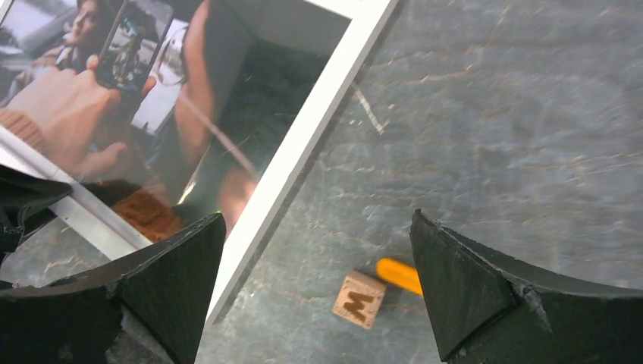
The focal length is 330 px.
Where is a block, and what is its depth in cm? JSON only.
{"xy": [360, 297], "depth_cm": 23.7}
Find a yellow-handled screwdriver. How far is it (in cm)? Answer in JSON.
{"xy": [393, 272], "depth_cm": 24.9}
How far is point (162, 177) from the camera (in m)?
0.324
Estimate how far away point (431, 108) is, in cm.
26.9
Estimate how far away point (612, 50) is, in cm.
24.1
